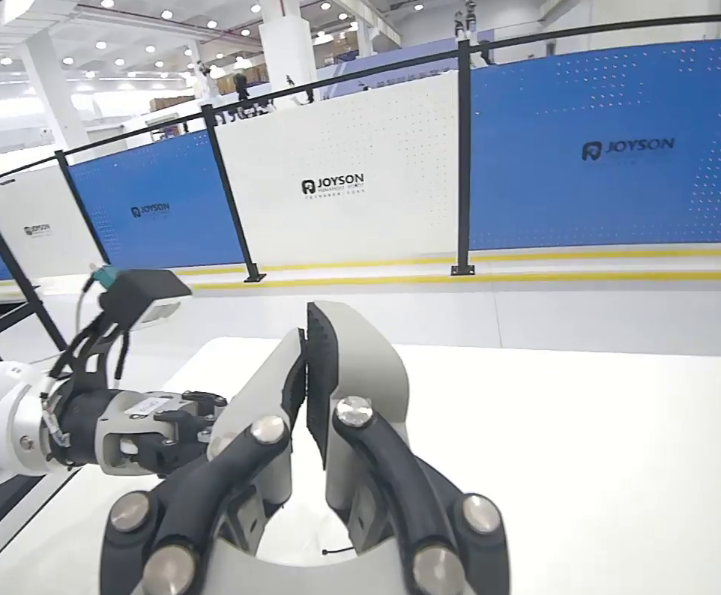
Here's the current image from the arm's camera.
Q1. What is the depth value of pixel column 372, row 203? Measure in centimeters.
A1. 198.8 centimeters

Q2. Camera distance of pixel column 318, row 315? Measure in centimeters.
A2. 10.7 centimeters

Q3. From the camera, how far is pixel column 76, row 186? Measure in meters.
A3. 2.167 meters

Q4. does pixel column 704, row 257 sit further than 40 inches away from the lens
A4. Yes

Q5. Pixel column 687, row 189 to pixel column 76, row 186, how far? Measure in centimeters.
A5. 347.7 centimeters

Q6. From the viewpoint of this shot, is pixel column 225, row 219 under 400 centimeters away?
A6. Yes

